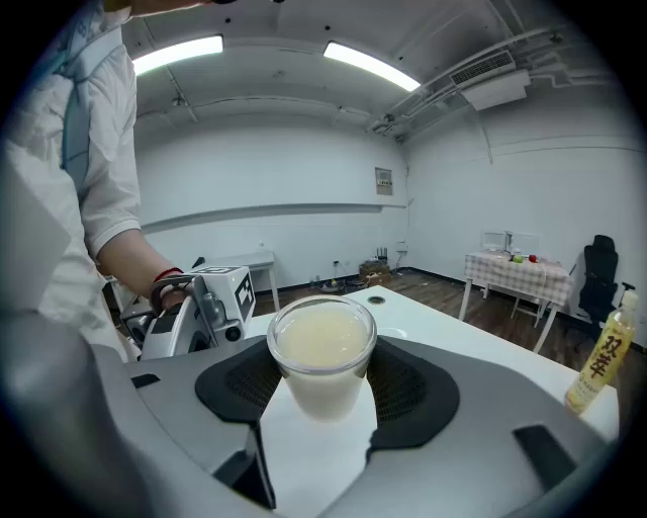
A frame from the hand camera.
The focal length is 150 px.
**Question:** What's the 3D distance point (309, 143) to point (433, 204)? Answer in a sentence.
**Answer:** Going straight from point (309, 143) to point (433, 204) covers 2.36 m.

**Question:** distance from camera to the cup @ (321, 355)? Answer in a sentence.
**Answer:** The cup @ (321, 355) has a depth from the camera of 0.07 m.

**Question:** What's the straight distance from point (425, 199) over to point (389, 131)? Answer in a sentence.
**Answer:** A string stretched from point (425, 199) to point (389, 131) would measure 1.50 m.

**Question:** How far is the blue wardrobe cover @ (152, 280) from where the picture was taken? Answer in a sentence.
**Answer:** There isn't a blue wardrobe cover in this view.

